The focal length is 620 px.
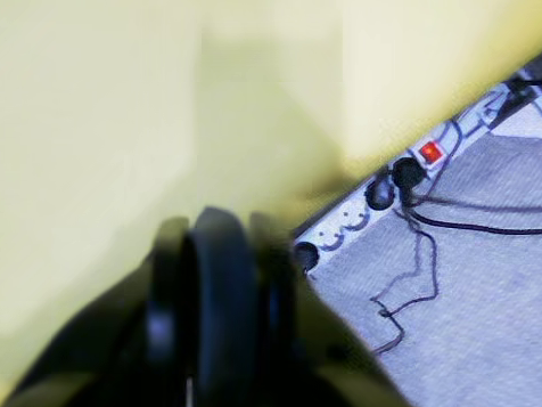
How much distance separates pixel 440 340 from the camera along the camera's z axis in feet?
3.03

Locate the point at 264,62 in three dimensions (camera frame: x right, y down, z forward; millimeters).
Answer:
(-2, -35, 163)

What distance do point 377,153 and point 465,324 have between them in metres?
0.81

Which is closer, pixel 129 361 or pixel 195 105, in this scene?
pixel 129 361

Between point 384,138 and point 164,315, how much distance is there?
3.59 inches

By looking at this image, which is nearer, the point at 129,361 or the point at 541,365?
the point at 129,361

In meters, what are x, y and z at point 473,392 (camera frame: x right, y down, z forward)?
(0.299, 0.283, 0.927)

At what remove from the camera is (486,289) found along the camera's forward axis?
905mm

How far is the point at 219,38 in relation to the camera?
0.537ft

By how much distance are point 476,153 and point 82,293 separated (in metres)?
0.79

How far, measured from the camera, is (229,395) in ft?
0.29

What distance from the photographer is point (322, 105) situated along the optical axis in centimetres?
16.3

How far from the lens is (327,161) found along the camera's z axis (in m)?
0.17

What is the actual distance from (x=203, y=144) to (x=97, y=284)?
5.2 cm

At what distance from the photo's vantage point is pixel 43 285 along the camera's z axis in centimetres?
17.9

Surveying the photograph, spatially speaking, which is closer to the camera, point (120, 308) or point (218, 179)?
point (120, 308)

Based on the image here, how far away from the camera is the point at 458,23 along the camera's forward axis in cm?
15.7

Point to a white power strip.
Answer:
[355, 217]
